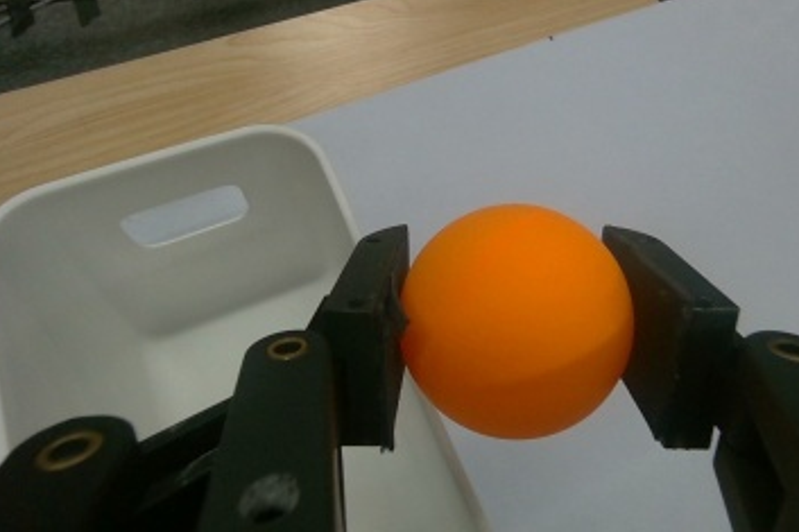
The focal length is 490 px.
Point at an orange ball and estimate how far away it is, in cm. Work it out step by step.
Location: (517, 299)
Edge pixels: (410, 321), (632, 321)
Span in pixels = 632 - 410 = 222 px
True span ≈ 3.9 cm
Depth = focal length × true span / span in pixels = 490 × 3.9 / 222 = 8.6 cm
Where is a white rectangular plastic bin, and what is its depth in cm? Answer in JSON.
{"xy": [170, 254], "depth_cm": 18.7}
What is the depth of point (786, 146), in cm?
31.1
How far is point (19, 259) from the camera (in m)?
0.14
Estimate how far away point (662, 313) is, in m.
0.08
